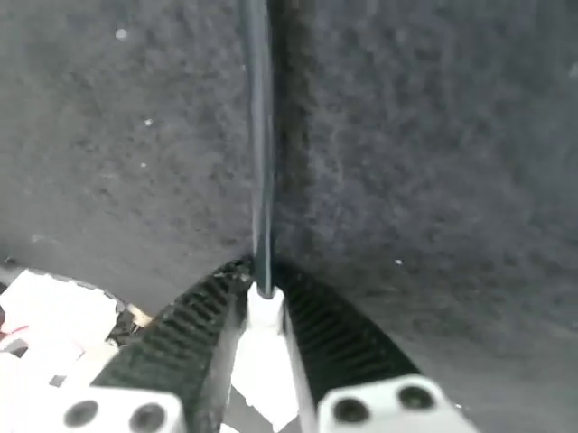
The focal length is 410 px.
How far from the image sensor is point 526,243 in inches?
3.14

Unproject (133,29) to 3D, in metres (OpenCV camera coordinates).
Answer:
(-0.030, -0.035, 0.075)

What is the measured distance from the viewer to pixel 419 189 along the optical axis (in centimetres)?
7.9

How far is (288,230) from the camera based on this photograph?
105 millimetres

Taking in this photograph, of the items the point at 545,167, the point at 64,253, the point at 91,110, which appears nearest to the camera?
the point at 545,167

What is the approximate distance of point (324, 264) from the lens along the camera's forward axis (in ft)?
0.360

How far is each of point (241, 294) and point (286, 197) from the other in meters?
0.035

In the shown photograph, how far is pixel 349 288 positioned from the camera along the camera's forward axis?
0.114 metres

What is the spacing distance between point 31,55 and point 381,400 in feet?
0.340

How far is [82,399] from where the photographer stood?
0.077 metres

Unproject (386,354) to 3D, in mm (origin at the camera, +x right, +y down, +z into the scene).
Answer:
(20, 30, 90)

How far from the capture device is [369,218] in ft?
0.297

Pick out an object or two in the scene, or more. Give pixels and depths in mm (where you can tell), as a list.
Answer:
- held plug [264,311]: 114 mm
- black cable [260,135]

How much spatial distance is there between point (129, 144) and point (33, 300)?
0.125m

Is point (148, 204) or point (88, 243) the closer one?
point (148, 204)

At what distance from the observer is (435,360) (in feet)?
0.417

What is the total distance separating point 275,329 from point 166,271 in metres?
0.053

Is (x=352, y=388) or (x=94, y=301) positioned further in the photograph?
(x=94, y=301)
